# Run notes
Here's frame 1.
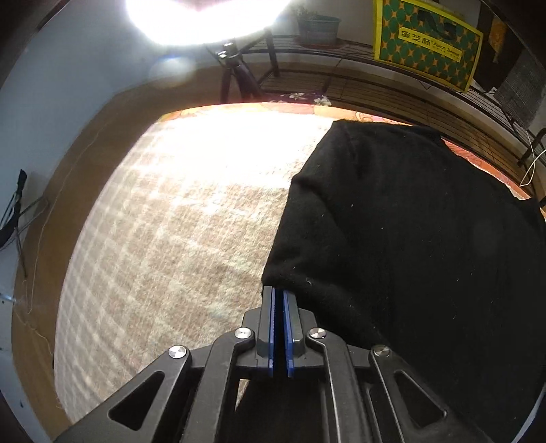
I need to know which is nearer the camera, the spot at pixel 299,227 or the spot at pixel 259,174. The spot at pixel 299,227 is closer.
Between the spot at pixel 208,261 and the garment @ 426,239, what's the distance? Close to 7.3 inches.
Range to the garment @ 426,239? The depth is 5.6 inches.
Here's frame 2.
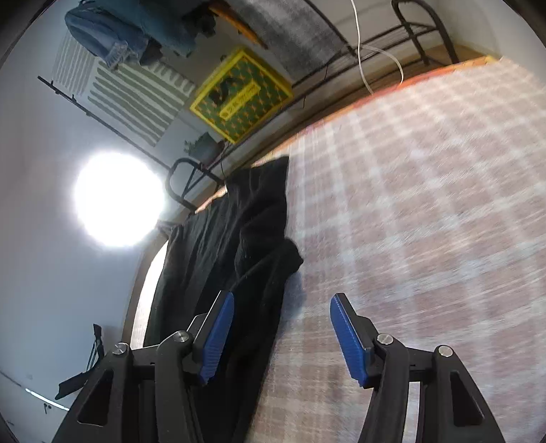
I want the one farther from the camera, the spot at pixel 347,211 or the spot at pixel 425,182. The more distant is the spot at pixel 347,211.
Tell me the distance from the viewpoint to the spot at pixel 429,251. The spot at pixel 429,251 sits about 5.0 inches away.
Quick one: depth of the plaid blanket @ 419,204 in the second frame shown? Somewhere near 5.9 inches.
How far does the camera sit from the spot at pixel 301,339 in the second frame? About 6.4 inches.
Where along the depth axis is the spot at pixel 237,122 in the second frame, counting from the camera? Roughly 32.5 inches from the viewpoint.
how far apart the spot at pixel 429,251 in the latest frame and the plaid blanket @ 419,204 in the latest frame Roughly 1.7 inches.
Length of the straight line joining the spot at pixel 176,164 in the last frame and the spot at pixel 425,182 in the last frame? That's roughly 48.2 inches.
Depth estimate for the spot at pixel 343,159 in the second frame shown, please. Looks like 9.5 inches.
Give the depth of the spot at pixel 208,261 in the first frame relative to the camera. That's 7.1 inches.
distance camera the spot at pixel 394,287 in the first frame It's about 5.3 inches away.
